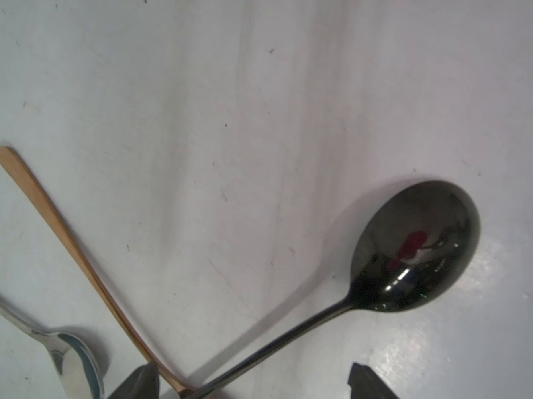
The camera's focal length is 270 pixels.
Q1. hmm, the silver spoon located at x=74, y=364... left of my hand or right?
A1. left

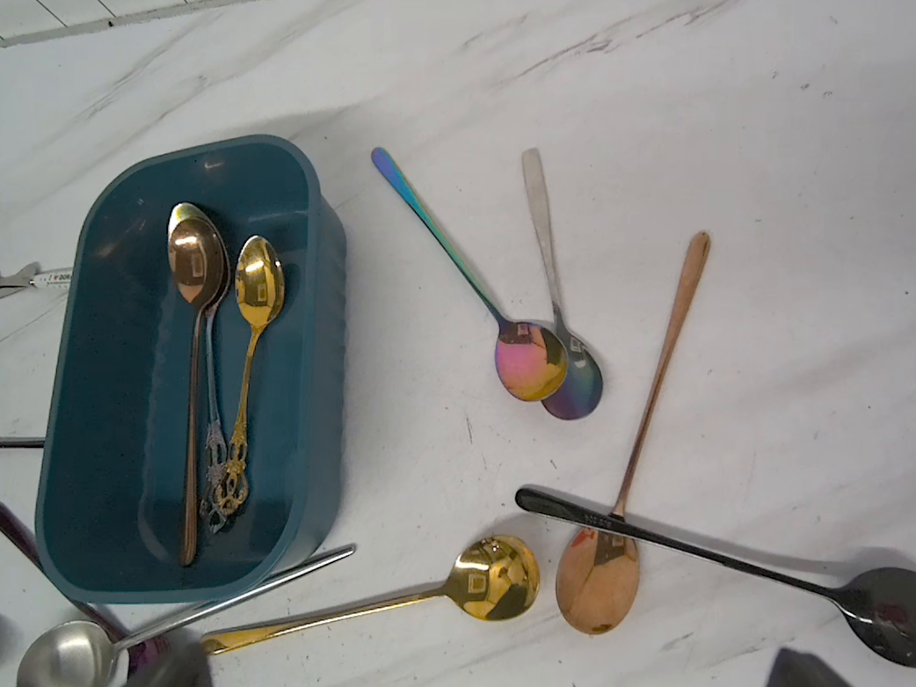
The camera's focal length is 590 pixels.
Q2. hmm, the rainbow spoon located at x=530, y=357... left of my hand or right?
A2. right

